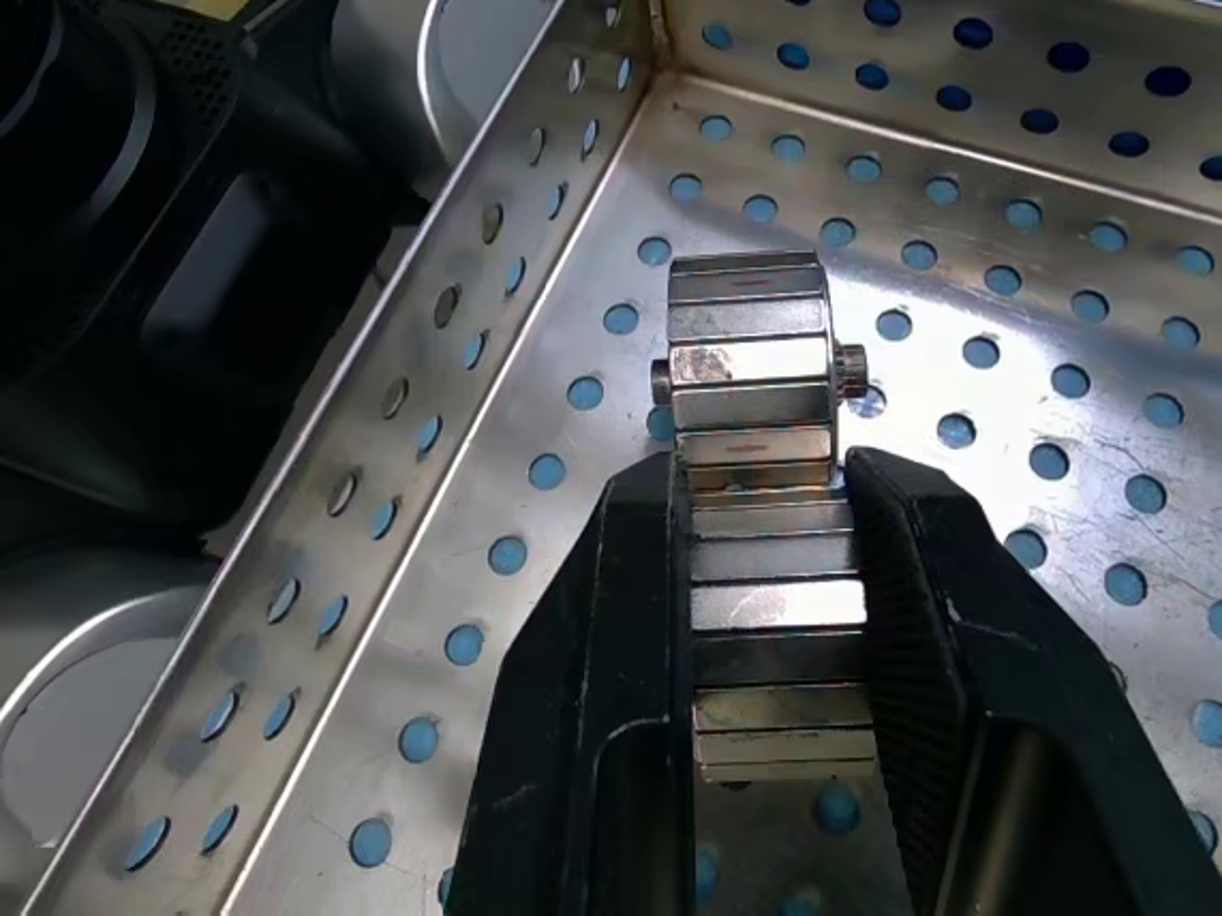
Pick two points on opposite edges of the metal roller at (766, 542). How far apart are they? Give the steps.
Physical size: about 6.0 cm
Endpoints: (753, 252), (778, 778)
Apparent size = sqrt((778 - 753)^2 + (778 - 252)^2) = 527 px
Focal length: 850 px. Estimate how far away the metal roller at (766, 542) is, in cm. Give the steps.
Distance = focal length * physical size / apparent size = 850 * 6.0 / 527 = 9.7 cm
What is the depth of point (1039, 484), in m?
0.131
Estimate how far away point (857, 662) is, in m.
0.085
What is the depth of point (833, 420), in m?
0.096
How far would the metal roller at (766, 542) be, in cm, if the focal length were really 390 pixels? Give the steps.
Distance = focal length * physical size / apparent size = 390 * 6.0 / 527 = 4.4 cm
